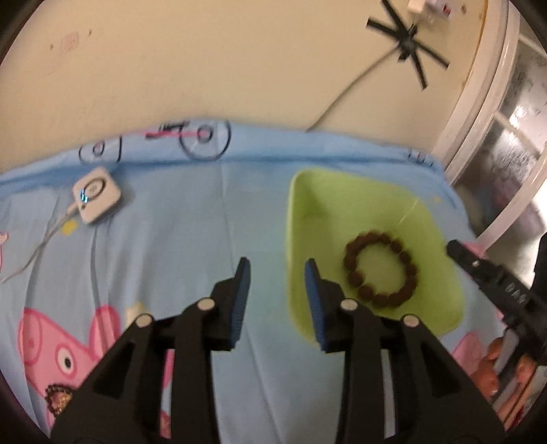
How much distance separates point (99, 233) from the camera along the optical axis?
0.170 metres

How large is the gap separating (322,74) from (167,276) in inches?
12.76

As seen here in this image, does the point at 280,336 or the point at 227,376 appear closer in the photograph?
the point at 227,376

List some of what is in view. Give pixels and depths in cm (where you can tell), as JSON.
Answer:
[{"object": "brown beaded bracelet", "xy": [381, 270]}, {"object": "shallow light-green tray", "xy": [321, 198], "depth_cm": 22.6}, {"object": "small glittery brown ornament", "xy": [58, 401]}, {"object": "beige wall", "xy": [239, 68], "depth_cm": 22.6}]

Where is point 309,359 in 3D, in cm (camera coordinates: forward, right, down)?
(13.6, 2.6, 11.1)

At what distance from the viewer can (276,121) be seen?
303 mm

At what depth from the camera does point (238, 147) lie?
0.893ft

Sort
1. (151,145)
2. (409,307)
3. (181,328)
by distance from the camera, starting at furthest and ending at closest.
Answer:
1. (151,145)
2. (409,307)
3. (181,328)

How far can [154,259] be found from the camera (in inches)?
6.63

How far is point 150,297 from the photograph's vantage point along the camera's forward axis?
0.145 meters

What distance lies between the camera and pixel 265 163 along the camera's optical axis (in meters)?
0.291

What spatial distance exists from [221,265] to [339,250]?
0.386ft

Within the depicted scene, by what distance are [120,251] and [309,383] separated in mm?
205

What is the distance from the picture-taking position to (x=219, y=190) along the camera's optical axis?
241mm

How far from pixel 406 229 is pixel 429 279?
0.233ft

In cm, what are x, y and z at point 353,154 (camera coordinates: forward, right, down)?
(33.1, 13.2, -10.7)

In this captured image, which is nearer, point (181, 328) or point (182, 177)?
point (181, 328)

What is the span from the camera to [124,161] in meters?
0.224
